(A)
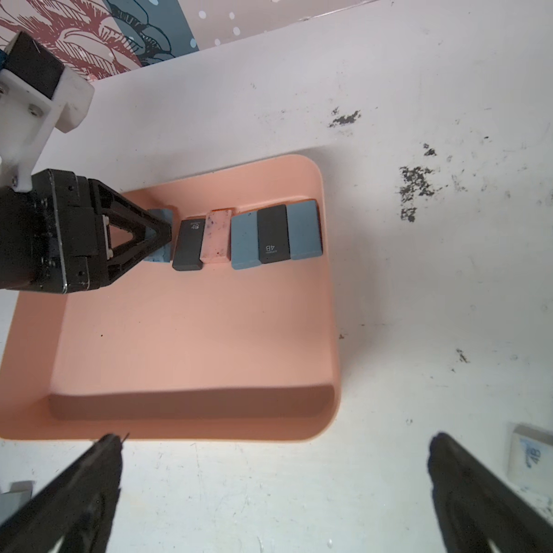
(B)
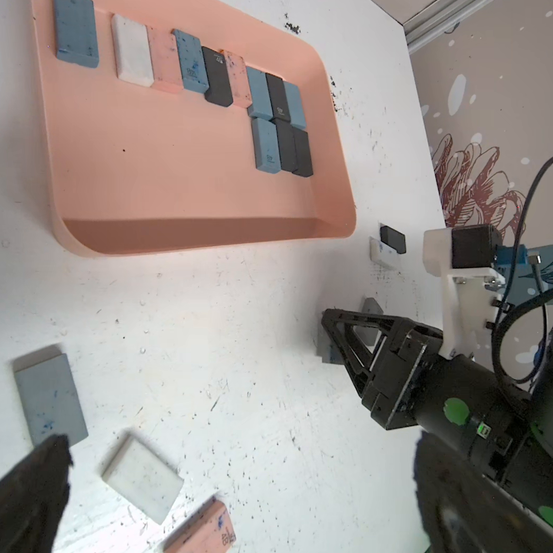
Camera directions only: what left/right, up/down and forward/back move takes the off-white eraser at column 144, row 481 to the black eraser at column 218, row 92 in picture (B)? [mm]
right: 37, then up: 250, then forward: 93
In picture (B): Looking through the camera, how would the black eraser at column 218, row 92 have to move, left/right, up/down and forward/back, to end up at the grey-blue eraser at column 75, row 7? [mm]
left: 91, then up: 25, then back: 67
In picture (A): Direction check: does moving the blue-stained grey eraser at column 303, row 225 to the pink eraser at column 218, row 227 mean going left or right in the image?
left
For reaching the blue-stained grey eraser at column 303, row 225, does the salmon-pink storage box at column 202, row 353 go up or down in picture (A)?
up
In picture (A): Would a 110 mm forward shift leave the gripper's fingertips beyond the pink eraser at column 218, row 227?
nope
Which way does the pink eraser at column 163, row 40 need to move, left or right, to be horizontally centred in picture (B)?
right
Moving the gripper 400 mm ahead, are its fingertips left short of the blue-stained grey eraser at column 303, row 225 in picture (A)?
nope
